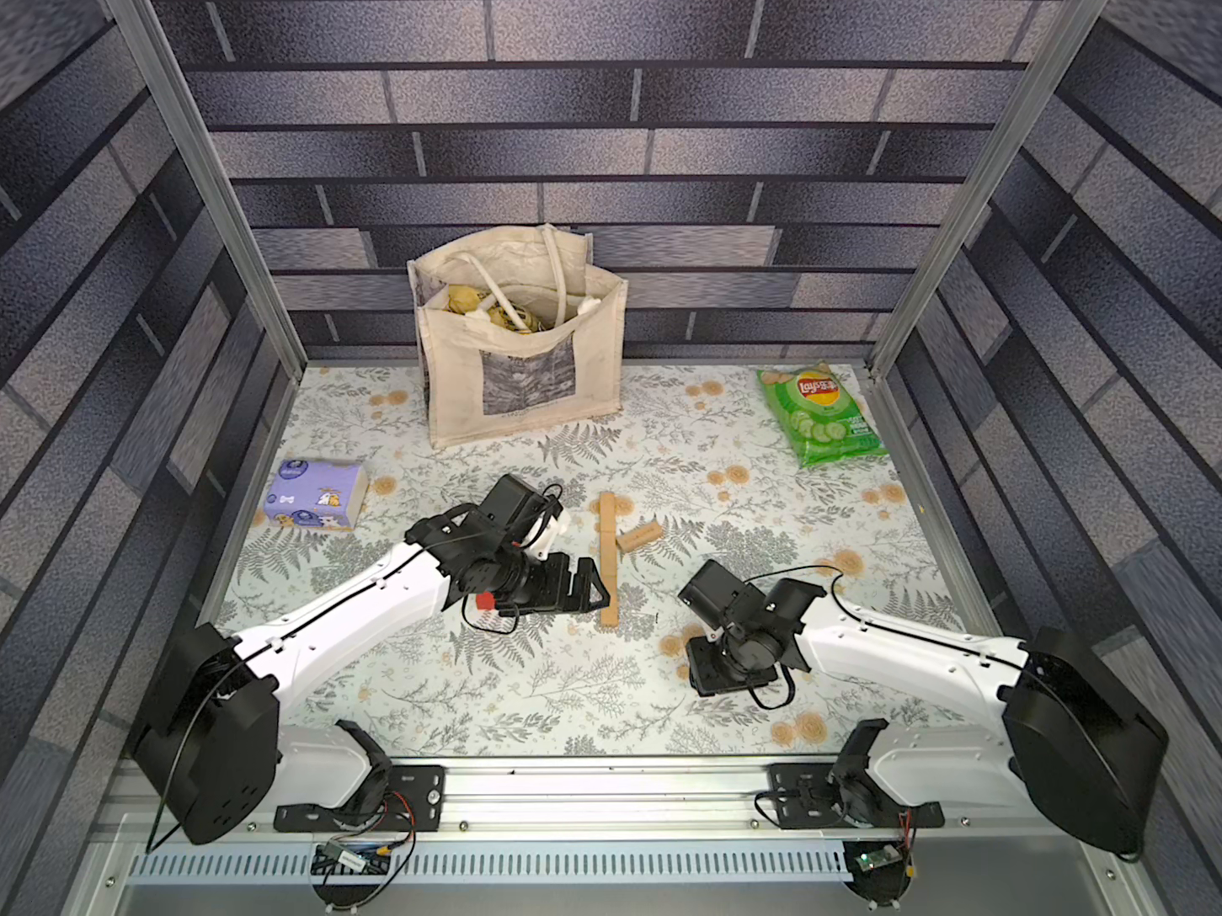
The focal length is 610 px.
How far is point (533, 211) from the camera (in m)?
1.024
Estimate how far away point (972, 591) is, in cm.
98.3
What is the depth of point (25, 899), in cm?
63.9
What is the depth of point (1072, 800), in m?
0.433
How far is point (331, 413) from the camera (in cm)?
116.1
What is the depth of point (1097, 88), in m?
0.765
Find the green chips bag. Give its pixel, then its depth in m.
(813, 408), 1.070 m
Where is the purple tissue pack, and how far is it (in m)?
(301, 493), 0.973 m
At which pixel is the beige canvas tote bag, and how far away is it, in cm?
(514, 323), 95.8 cm
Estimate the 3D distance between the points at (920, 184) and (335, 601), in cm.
105.0
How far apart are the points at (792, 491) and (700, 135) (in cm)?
60.0
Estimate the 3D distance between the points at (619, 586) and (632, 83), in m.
0.738
